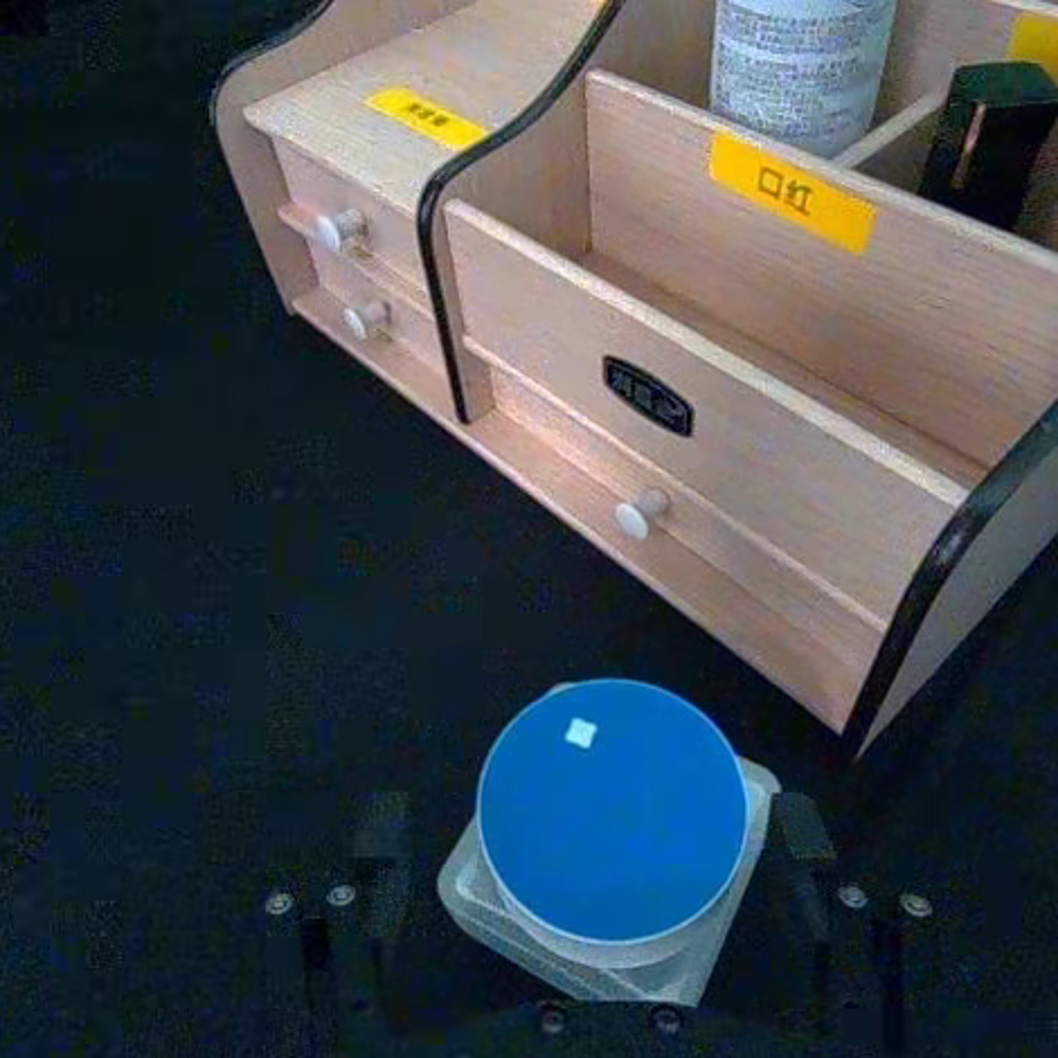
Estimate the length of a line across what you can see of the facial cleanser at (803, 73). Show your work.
Physical span: about 4.3 cm
Edges: (713, 66), (881, 80)
Apparent span = sqrt((881 - 713)^2 + (80 - 66)^2) = 169 px
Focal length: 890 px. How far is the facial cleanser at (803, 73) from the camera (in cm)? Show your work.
Depth = focal length * physical span / apparent span = 890 * 4.3 / 169 = 22.6 cm
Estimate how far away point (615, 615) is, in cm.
26.5
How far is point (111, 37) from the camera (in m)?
0.55
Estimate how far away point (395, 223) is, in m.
0.27
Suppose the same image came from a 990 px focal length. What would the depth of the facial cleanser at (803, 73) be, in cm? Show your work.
Depth = focal length * physical span / apparent span = 990 * 4.3 / 169 = 25.2 cm
